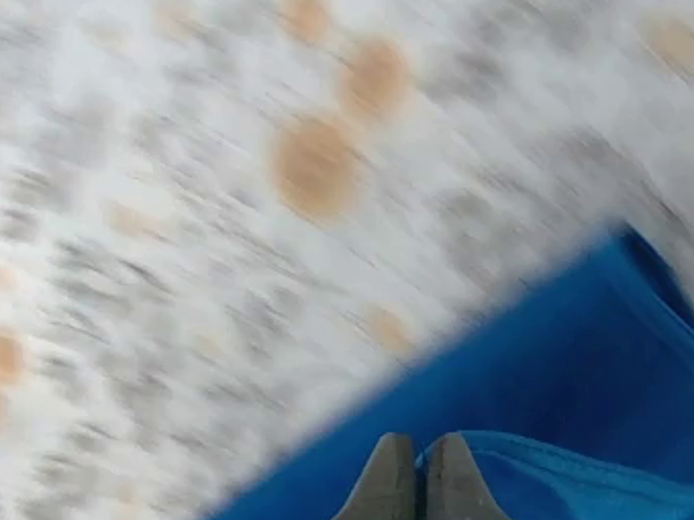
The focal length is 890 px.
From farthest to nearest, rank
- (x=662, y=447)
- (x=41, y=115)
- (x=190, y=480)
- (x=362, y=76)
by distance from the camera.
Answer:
(x=41, y=115), (x=190, y=480), (x=362, y=76), (x=662, y=447)

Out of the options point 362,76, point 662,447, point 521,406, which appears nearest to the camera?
point 662,447

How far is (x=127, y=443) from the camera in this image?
1.367 feet

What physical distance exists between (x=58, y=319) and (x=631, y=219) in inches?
11.22

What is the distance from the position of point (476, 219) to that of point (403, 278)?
37 mm

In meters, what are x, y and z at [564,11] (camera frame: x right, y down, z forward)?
(0.067, -0.076, 0.274)

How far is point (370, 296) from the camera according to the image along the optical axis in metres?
0.328

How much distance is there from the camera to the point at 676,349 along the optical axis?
0.845ft

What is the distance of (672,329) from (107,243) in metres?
0.256

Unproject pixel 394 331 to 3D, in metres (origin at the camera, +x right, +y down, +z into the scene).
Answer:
(0.018, 0.026, 0.322)

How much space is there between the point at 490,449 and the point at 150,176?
190mm

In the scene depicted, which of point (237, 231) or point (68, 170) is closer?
point (237, 231)

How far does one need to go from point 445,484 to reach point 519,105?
196mm

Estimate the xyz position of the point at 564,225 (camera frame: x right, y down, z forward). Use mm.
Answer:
(70, -11, 281)

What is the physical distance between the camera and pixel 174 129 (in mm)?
377

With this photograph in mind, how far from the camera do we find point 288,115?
34.2cm

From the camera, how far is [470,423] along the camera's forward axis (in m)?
0.299

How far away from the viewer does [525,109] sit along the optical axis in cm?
28.5

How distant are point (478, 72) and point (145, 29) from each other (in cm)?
15.6

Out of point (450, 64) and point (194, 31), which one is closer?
point (450, 64)

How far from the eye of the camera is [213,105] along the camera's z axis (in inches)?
14.31

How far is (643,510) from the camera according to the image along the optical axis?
10.20 inches

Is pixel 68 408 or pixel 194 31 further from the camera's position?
pixel 68 408
